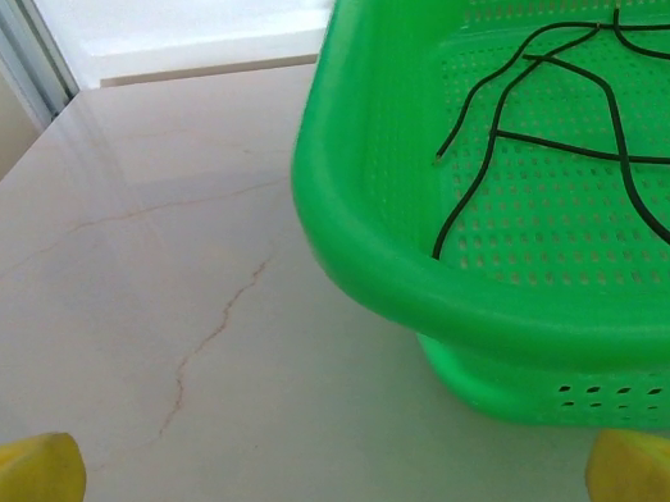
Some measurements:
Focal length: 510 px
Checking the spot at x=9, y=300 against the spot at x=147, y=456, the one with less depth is the spot at x=147, y=456.
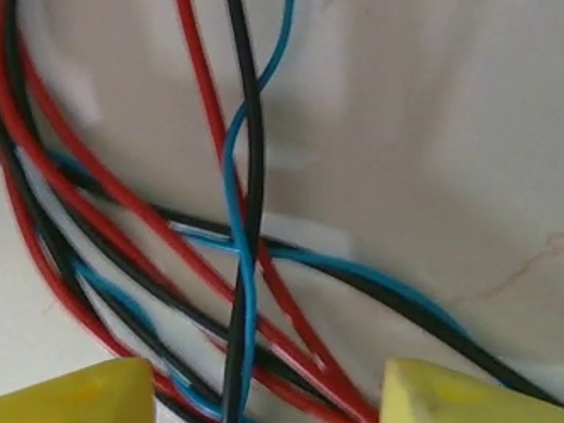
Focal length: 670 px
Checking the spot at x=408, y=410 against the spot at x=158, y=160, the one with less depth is the spot at x=408, y=410.
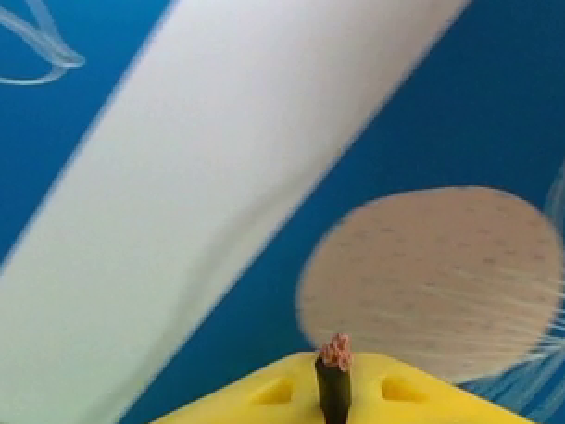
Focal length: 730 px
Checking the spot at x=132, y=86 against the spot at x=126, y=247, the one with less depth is the spot at x=132, y=86.
